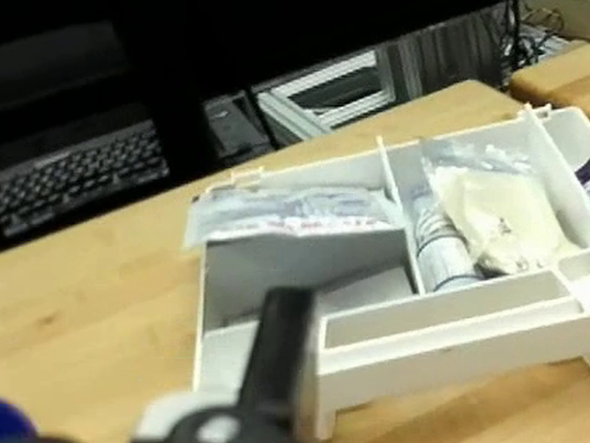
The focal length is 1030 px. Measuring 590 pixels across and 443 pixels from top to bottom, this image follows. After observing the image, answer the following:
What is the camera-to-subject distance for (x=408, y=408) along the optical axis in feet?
1.557

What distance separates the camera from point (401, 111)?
77.5 centimetres

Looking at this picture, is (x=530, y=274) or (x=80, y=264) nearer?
(x=530, y=274)

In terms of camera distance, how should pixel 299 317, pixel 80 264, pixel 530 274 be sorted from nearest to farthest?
pixel 299 317 → pixel 530 274 → pixel 80 264

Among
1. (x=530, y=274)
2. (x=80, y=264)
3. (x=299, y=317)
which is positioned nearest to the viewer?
(x=299, y=317)

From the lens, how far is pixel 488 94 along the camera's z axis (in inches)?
29.97

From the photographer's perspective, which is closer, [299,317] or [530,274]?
[299,317]

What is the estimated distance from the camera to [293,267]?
0.528m

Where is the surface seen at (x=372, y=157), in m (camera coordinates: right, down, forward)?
(0.046, -0.038, 0.610)

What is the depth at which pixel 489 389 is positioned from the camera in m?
0.471

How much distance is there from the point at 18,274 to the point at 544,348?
370 mm

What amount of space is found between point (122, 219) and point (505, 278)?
1.059ft

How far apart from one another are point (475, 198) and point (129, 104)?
2.618 ft

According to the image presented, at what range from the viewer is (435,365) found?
0.438 meters

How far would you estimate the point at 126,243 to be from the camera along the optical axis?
0.681 meters

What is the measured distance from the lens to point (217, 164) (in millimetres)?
1313

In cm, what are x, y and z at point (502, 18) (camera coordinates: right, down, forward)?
(29.8, -29.1, 144.8)

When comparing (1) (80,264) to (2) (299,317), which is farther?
(1) (80,264)

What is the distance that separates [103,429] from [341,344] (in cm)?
13.1

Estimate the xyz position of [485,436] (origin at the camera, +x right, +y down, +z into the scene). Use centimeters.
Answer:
(8.4, 9.5, 44.6)

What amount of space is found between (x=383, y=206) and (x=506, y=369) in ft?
0.418

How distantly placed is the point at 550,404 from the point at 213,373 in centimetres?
15.0

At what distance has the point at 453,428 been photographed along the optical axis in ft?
1.492
